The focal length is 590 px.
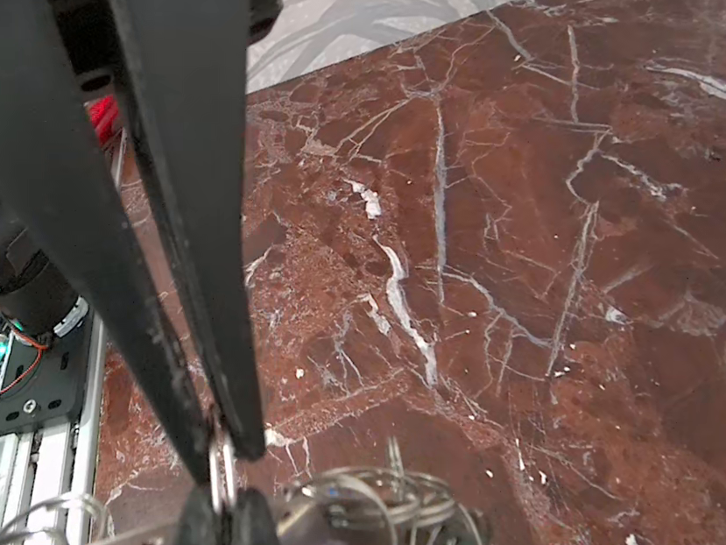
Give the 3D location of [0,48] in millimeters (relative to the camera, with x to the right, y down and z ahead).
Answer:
(-46, -26, 65)

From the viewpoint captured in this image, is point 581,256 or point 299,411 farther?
point 581,256

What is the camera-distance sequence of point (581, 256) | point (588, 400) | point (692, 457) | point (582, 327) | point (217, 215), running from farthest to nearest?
point (581, 256)
point (582, 327)
point (588, 400)
point (692, 457)
point (217, 215)

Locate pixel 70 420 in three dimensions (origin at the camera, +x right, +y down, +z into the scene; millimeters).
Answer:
(-211, 102, 410)

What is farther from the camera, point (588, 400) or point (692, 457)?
point (588, 400)

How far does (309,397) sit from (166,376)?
325mm

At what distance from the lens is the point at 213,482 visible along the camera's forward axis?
0.301 feet

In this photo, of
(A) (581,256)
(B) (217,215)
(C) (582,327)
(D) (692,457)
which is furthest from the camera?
(A) (581,256)

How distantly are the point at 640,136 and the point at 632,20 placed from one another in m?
0.159

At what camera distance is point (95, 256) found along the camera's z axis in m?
0.078

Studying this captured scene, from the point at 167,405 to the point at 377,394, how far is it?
12.55 inches

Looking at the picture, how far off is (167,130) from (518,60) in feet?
1.873

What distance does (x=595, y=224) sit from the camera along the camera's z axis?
0.460 m

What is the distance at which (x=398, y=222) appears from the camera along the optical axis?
0.491m

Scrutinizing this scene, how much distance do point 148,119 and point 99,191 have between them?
12 mm

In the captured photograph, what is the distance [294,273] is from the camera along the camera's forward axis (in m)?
0.473

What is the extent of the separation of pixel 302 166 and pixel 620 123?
0.845 feet

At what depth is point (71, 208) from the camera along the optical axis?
7.5cm

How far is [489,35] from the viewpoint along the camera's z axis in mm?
634

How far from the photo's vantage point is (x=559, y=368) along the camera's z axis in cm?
39.9

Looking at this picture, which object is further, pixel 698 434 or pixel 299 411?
pixel 299 411

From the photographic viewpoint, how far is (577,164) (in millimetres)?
499

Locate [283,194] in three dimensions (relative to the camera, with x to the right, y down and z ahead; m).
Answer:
(-0.074, -0.066, 0.534)
